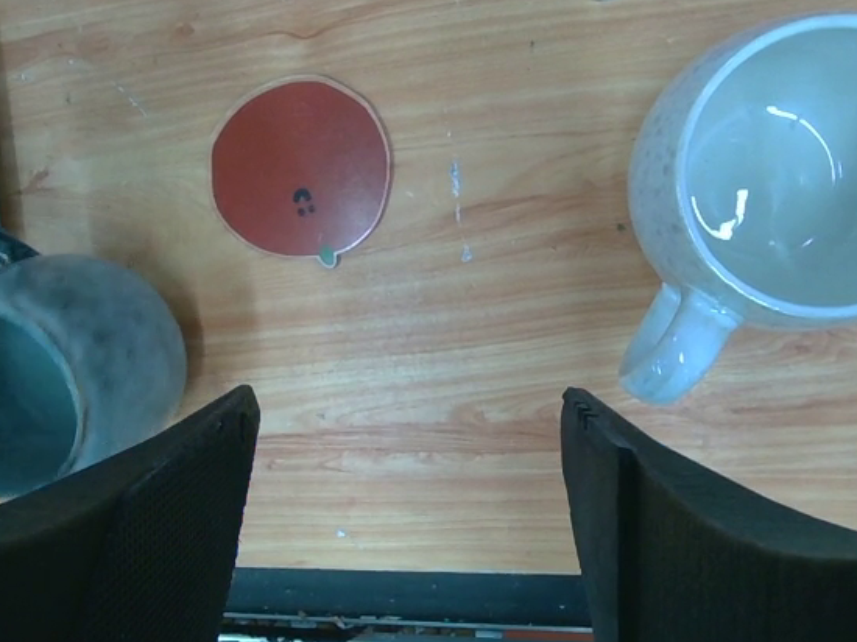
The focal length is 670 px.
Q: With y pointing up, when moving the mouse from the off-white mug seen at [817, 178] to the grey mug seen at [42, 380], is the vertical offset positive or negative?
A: negative
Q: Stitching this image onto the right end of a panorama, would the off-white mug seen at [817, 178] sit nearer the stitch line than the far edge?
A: no
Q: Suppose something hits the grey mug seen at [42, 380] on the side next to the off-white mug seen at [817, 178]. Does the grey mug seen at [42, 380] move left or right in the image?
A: left
